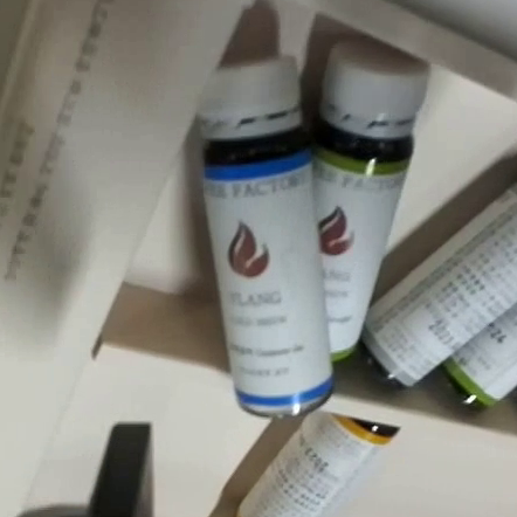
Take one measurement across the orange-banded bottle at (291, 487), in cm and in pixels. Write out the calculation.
Physical size ≈ 2.3 cm
Edge pixels: (266, 467), (325, 515)
Apparent size = √((325 - 266)² + (515 - 467)²) = 76 px
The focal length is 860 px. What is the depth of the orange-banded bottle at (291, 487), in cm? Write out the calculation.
Depth = focal length · physical size / apparent size = 860 · 2.3 / 76 = 26.0 cm
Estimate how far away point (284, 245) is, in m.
0.185
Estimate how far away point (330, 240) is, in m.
0.199
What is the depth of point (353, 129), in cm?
18.5
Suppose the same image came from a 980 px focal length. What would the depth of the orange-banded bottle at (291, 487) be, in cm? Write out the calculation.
Depth = focal length · physical size / apparent size = 980 · 2.3 / 76 = 29.7 cm
